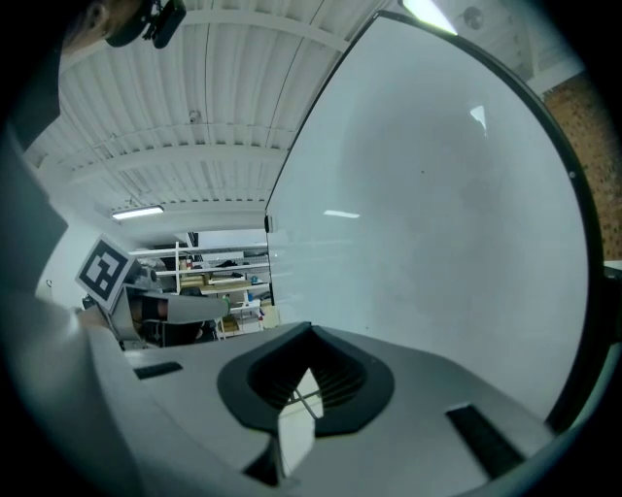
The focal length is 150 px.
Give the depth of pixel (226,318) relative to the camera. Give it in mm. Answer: 2405mm.
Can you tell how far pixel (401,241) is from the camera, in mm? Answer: 188mm.
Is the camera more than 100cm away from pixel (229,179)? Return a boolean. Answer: True
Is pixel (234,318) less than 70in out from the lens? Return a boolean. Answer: False
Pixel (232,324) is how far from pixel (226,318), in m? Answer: 0.160m.
